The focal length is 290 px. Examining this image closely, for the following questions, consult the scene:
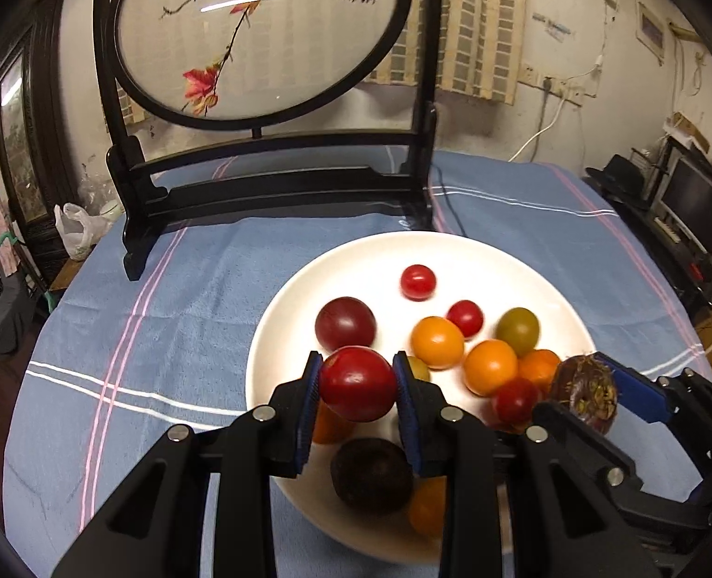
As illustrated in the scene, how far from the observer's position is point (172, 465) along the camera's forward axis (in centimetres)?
5.0

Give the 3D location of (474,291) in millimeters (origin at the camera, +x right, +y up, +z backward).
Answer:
(106, -2, -241)

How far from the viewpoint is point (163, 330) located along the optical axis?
211mm

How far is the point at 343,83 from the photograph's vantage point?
220 millimetres

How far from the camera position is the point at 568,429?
0.074m

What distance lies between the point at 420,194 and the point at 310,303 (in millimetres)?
166

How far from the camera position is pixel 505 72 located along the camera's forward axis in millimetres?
589

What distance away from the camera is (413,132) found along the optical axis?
10.25 inches

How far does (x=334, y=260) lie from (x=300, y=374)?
3.83 inches

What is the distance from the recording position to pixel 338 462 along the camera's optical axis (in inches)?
5.04

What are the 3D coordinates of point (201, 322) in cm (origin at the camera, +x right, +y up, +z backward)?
(-13.4, -2.9, -22.0)

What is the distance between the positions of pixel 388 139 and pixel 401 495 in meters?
0.299

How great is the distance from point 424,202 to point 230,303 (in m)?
0.212

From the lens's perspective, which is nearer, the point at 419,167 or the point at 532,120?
the point at 419,167

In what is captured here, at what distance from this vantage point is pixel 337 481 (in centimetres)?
12.1

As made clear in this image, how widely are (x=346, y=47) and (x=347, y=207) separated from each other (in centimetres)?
19.5

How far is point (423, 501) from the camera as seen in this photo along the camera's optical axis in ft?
0.343

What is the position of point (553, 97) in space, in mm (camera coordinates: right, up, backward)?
(758, 738, -709)

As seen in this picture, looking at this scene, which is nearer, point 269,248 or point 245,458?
point 245,458

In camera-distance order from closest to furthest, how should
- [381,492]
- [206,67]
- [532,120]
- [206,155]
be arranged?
[381,492] < [206,67] < [206,155] < [532,120]

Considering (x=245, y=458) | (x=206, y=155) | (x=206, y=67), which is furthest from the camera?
(x=206, y=155)

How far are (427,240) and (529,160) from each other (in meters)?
1.022

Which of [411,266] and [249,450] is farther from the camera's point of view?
[411,266]
